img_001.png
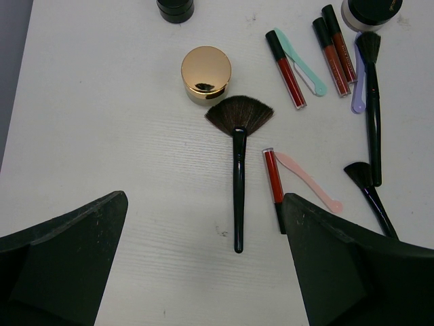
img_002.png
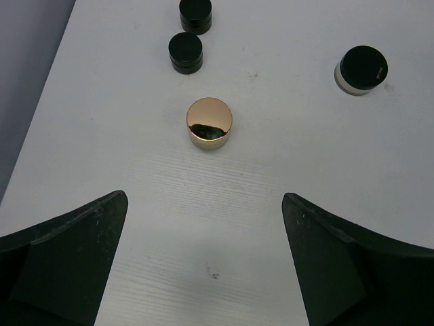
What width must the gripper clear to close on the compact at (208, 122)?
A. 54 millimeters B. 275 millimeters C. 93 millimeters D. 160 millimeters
A
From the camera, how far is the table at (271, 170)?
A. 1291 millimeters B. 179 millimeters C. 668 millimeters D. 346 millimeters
D
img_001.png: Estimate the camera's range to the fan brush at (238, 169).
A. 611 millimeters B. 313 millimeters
B
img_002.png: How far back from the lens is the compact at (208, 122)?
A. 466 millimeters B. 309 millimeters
B
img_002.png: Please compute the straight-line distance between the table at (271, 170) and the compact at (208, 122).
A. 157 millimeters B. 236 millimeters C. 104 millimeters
C
